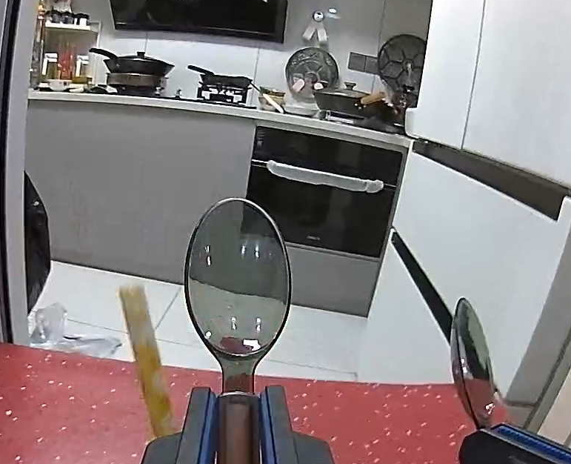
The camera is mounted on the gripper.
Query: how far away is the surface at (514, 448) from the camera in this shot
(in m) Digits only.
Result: 0.131
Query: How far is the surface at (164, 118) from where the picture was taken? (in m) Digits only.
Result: 1.819
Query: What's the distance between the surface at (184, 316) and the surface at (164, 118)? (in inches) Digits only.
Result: 32.3
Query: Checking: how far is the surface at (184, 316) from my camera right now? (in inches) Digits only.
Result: 68.6
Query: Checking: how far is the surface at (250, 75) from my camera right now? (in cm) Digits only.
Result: 223.6
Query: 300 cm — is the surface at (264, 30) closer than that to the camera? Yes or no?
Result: yes
